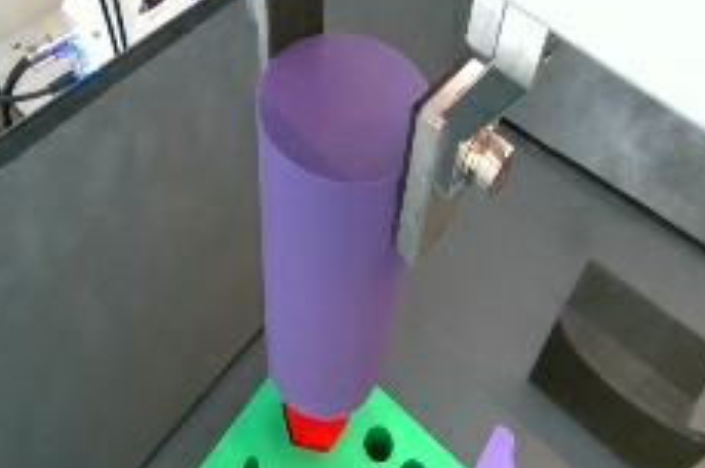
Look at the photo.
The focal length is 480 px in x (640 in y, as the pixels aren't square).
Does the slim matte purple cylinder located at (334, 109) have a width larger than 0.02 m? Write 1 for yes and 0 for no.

1

